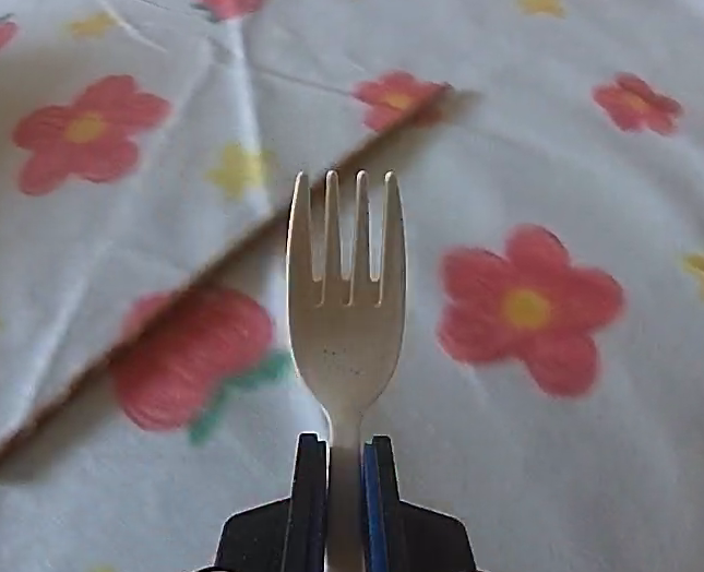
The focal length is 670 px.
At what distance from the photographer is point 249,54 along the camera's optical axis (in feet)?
0.882

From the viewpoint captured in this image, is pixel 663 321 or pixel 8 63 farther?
pixel 8 63

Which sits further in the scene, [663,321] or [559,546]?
[663,321]

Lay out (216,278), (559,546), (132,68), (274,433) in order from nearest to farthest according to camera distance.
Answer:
(559,546), (274,433), (216,278), (132,68)

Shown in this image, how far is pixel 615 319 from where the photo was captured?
187 millimetres

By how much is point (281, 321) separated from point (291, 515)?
0.100m

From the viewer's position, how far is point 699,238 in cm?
20.3

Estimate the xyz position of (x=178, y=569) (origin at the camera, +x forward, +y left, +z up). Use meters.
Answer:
(0.152, 0.043, -0.070)

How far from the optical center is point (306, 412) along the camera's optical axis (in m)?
0.176

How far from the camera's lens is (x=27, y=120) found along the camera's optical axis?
0.257 metres

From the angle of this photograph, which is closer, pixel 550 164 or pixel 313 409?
pixel 313 409

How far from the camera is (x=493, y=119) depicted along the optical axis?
238 millimetres

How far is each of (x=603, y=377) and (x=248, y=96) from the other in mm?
166

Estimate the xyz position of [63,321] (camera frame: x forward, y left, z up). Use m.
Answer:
(0.196, 0.090, -0.011)

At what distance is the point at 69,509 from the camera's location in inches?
6.35

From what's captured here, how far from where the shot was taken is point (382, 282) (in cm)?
14.5

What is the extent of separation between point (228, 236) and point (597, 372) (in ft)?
0.393

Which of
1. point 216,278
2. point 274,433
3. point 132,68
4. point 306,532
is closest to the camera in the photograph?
point 306,532

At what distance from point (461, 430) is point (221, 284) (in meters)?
0.084

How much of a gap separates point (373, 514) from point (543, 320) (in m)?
0.107

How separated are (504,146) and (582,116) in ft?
0.122

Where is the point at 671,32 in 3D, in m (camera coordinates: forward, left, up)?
(0.272, -0.149, 0.118)

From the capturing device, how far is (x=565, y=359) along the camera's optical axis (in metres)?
0.181
